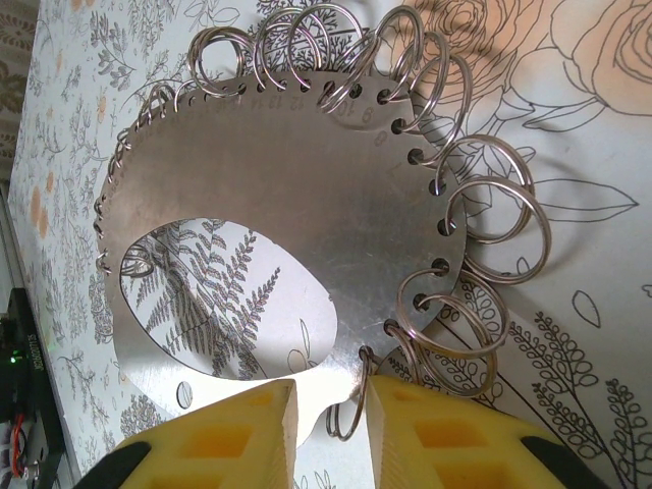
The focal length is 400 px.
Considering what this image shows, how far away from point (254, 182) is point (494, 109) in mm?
74

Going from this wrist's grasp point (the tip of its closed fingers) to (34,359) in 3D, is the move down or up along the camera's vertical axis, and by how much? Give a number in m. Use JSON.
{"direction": "down", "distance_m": 0.063}

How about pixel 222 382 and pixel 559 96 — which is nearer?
pixel 559 96

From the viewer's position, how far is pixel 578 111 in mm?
75

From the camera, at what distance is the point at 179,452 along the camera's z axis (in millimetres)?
61

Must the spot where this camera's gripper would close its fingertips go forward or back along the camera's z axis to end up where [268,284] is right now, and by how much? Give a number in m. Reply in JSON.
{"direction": "forward", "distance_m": 0.043}

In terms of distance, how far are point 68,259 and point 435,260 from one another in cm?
30.6

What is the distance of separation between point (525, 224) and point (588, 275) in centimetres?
1.5

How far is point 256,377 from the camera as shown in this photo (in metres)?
0.138

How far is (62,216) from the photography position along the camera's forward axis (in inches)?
12.49

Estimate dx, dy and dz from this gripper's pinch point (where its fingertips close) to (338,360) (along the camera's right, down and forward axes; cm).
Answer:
(0.2, -0.3, 1.7)

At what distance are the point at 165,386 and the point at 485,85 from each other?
0.153 m

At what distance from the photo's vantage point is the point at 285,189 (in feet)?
0.397

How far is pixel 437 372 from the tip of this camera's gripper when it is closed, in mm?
25

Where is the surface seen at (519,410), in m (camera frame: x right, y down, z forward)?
(0.039, 0.034, 0.080)

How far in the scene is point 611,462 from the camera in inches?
2.74

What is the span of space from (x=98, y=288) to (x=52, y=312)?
0.113 m

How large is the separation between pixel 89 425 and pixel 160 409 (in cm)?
10.7

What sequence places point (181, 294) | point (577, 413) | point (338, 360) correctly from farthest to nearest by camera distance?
point (181, 294), point (338, 360), point (577, 413)

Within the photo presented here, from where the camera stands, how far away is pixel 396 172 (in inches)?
3.89

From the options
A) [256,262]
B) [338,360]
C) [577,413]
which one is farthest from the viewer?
[256,262]

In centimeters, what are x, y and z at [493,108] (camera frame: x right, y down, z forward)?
(3.6, -3.0, 8.7)

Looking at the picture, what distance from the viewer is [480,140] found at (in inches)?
3.44

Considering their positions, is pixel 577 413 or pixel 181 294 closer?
pixel 577 413

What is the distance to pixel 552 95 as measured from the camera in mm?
79

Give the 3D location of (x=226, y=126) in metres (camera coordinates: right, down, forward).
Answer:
(-0.036, -0.041, 0.138)

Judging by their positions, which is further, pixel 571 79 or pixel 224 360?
pixel 224 360
